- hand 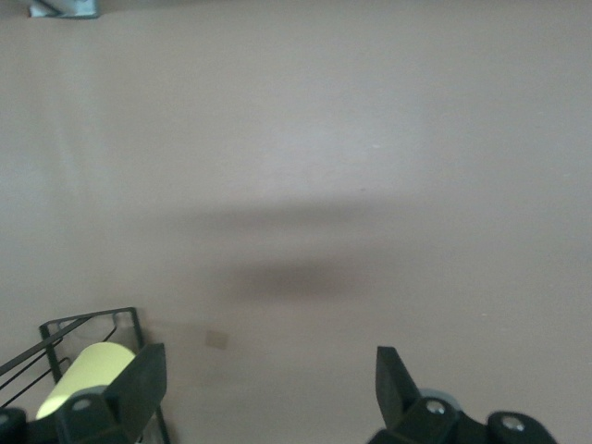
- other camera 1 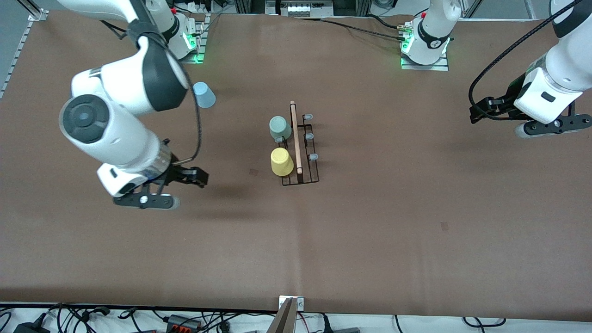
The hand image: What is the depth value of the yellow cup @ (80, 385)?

326 millimetres.

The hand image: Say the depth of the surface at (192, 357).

That's 486 millimetres.

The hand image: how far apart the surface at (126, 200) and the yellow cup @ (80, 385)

It's about 225 millimetres.

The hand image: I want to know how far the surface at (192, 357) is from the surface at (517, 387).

Looks like 437 millimetres.

